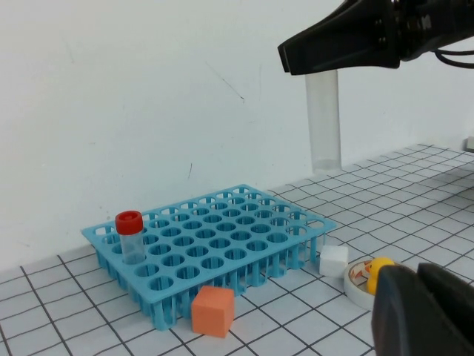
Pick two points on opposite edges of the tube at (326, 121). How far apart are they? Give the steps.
Physical size ≈ 2.5 cm
Endpoints: (308, 123), (339, 121)
Size in the image = sqrt((339 - 308)^2 + (123 - 121)^2) = 31 px
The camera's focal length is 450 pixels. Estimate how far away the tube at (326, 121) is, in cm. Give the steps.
Distance from the camera = focal length * physical size / size in the image = 450 * 2.5 / 31 = 36.3 cm
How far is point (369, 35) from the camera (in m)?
0.33
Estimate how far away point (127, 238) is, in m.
0.50
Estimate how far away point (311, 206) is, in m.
0.84
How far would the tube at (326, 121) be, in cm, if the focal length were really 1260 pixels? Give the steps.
Distance from the camera = focal length * physical size / size in the image = 1260 * 2.5 / 31 = 101.6 cm
